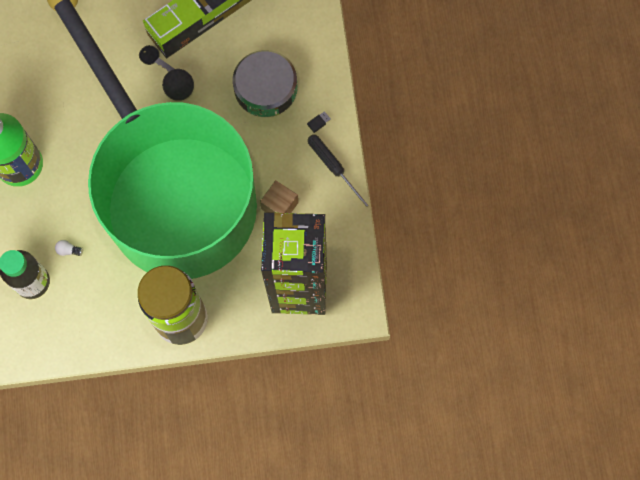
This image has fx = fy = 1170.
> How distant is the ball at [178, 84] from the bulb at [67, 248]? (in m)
0.26 m.
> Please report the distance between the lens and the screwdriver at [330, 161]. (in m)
1.52 m.
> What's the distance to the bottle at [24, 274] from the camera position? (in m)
1.41 m.
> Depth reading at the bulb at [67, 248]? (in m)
1.49 m.
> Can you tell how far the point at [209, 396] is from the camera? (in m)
2.13 m.
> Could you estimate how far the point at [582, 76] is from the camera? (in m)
2.30 m.
